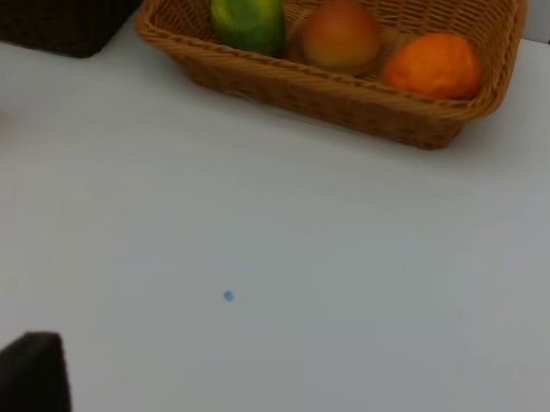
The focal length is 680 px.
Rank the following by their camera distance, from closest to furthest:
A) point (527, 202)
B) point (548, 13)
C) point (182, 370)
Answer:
point (182, 370)
point (527, 202)
point (548, 13)

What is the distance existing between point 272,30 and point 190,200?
0.518ft

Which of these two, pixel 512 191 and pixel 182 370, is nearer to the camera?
pixel 182 370

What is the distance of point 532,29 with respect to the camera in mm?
607

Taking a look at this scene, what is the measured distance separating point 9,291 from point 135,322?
8.3 centimetres

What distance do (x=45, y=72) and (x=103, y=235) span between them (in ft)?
0.603

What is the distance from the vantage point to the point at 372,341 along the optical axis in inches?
16.58

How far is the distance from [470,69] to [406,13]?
12.1 cm

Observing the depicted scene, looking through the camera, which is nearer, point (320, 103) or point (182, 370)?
point (182, 370)

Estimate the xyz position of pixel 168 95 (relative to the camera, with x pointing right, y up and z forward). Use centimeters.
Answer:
(-8.7, 9.1, 56.1)

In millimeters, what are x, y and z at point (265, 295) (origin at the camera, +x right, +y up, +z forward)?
(-6, -58, 441)

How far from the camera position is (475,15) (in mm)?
569

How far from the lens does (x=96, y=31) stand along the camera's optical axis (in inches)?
22.52

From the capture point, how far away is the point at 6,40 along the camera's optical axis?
0.596 meters

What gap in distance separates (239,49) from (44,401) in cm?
46.4

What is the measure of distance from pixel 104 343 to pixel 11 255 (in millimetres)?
94

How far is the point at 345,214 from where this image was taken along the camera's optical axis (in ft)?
1.593

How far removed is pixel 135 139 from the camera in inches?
20.80

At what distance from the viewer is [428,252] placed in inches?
18.33

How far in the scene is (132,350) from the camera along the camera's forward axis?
1.361 ft

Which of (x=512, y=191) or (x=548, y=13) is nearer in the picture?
(x=512, y=191)

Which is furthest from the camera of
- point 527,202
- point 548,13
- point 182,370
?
point 548,13

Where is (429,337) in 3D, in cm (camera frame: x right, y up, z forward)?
(9.6, -8.2, 42.3)
